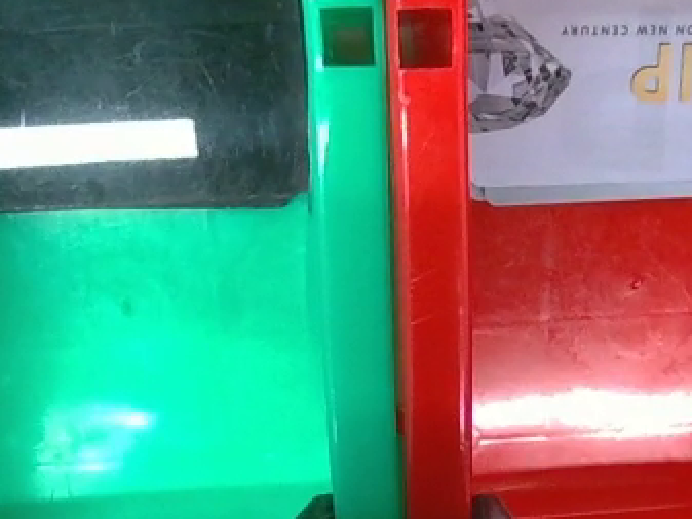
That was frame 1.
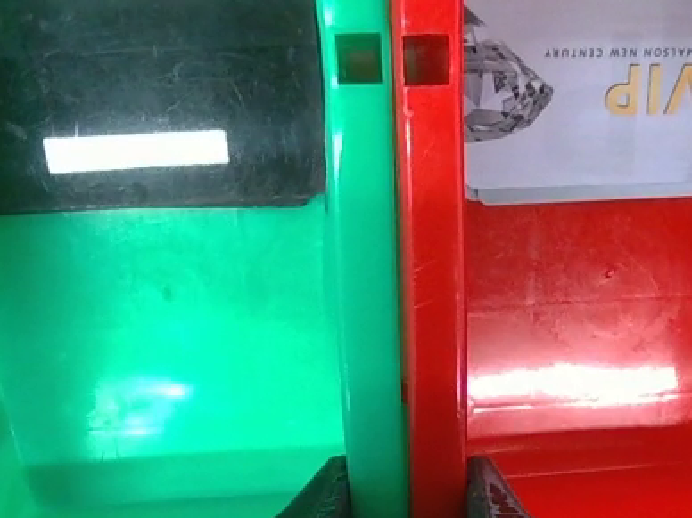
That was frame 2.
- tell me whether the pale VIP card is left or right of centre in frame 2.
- Right.
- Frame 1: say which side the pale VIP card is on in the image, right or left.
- Right.
